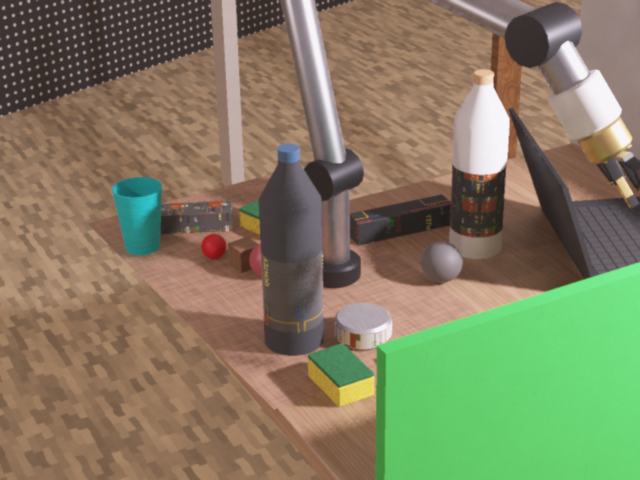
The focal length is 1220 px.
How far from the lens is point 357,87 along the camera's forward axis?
16.371ft

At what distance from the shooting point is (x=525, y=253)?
203.9 centimetres

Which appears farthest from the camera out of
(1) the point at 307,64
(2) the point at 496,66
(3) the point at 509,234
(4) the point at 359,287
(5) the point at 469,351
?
(2) the point at 496,66

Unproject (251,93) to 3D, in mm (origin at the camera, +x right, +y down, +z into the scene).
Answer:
(-279, -597, 4948)

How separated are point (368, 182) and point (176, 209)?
2099mm

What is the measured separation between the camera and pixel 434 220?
83.20 inches

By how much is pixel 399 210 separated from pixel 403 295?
0.222m

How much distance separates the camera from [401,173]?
423.8 cm

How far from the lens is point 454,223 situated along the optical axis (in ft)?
6.628

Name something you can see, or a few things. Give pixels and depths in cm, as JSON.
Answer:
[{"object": "ball", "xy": [441, 262], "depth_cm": 191.4}, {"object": "box", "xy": [196, 217], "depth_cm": 211.0}]

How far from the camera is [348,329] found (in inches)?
69.79

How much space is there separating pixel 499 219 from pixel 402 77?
10.319 feet

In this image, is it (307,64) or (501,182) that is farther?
(501,182)

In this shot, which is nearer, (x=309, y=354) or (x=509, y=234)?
(x=309, y=354)

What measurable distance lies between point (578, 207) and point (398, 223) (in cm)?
33.4

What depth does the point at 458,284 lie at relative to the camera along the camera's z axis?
1.950m

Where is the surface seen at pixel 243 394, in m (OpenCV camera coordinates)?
(-0.193, 0.391, 3.073)

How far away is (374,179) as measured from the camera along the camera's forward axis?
4197 millimetres
